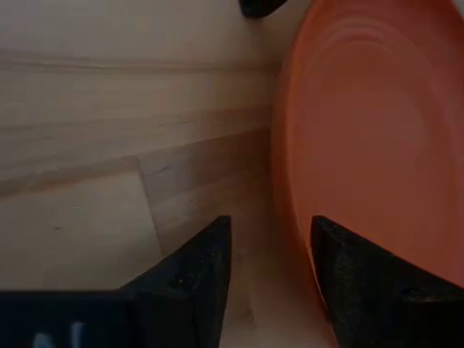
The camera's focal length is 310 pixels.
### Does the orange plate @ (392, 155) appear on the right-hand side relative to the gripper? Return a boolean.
true

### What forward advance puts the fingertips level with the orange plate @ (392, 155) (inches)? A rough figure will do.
3

